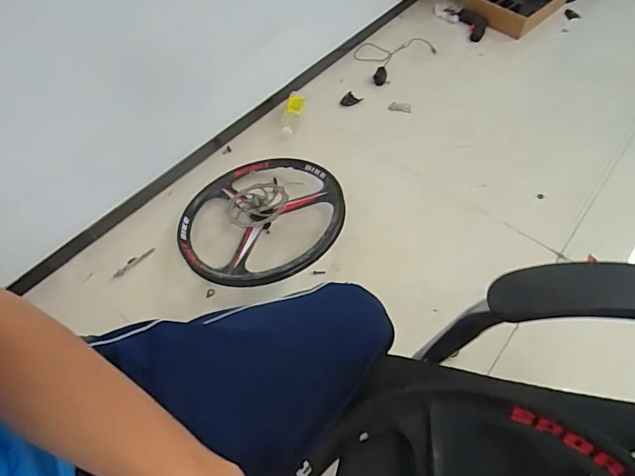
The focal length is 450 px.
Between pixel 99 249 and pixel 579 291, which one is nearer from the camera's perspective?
pixel 579 291

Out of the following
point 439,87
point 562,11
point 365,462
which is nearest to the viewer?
point 365,462

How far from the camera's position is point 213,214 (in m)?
1.227

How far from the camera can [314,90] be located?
146.9 centimetres

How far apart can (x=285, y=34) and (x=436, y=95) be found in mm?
541

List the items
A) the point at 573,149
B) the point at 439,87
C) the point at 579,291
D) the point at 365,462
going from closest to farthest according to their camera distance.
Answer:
the point at 579,291
the point at 365,462
the point at 573,149
the point at 439,87

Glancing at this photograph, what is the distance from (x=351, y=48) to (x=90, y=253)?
1.143 m

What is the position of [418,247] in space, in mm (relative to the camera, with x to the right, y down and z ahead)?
(251, 23, 1119)

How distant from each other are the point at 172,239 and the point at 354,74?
0.836 meters

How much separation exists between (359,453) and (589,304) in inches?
10.44

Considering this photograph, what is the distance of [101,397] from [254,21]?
1201 mm

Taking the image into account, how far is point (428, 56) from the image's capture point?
1.622m

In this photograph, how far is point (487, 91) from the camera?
1.491 meters

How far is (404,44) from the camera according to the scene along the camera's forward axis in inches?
64.55

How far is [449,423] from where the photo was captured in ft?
1.401

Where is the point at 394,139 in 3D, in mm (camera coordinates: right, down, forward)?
(243, -311, 1397)

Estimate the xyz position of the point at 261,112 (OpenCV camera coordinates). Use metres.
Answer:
(-0.178, -0.404, 1.415)

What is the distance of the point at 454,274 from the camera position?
1.073 metres

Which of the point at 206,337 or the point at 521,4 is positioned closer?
the point at 206,337

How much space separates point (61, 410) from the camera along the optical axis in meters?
0.320

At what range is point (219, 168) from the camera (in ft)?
4.309

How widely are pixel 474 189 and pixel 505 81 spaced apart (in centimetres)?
50.9

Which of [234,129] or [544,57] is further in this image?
[544,57]
